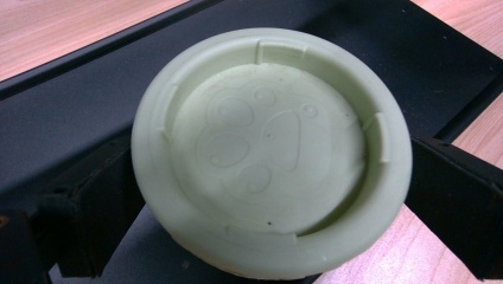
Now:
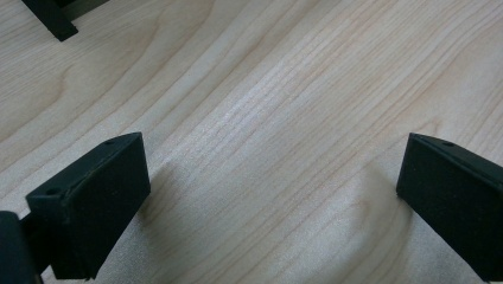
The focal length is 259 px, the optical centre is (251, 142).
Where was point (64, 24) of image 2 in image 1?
out of view
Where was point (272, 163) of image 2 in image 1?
out of view
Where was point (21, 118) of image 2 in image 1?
out of view
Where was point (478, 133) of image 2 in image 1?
out of view
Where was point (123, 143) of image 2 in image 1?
on the gripper
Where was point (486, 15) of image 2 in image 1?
out of view
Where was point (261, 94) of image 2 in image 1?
out of view
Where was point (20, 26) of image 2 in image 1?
out of view
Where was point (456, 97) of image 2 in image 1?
out of view
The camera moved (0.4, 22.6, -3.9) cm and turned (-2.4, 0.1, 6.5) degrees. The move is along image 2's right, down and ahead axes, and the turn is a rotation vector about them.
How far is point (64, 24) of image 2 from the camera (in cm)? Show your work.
Match in image 1: out of view, so can't triangulate
Estimated depth ≈ 12.2 cm
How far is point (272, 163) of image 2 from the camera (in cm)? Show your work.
Match in image 1: out of view, so can't triangulate
Estimated depth ≈ 10.0 cm
